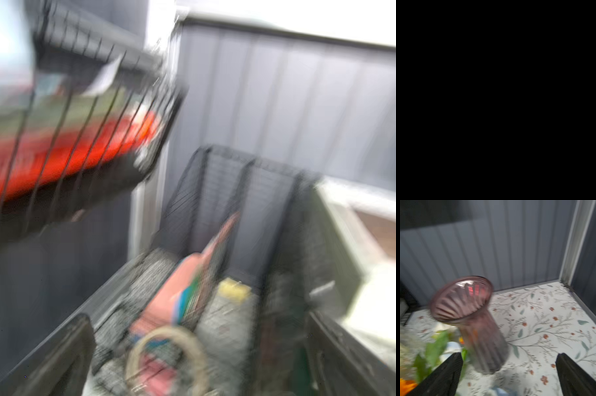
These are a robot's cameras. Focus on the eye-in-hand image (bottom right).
Query: What depth does the camera see the spot at (457, 382) at, in cm? Round it.
Result: 8
Query: For the spot at (425, 231) and the spot at (537, 288), which is farther from the camera?
Result: spot at (537, 288)
Query: Estimate the distance between the camera and the spot at (562, 247). Give it in cm. Round it.
Result: 40
Query: The spot at (415, 366) — depth, in cm? Round it.
Result: 27
Query: Depth estimate for the spot at (559, 207), please. Give it in cm. Round it.
Result: 32
Query: Give me the depth of the spot at (502, 217). Give it in cm. Round it.
Result: 34
